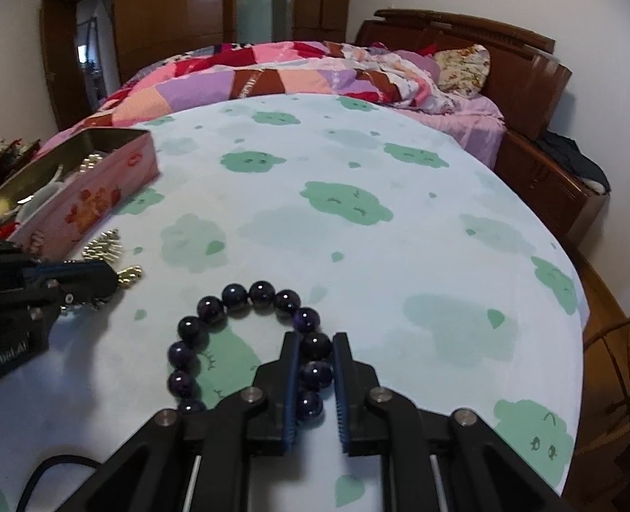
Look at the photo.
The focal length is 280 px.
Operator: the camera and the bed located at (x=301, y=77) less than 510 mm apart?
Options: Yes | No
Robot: No
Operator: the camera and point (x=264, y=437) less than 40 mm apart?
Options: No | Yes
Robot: No
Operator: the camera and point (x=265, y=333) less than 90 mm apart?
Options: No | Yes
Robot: No
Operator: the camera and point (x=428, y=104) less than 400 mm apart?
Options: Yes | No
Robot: No
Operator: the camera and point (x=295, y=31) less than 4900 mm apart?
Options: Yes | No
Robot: Yes
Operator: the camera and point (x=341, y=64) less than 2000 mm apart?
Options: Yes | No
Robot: Yes
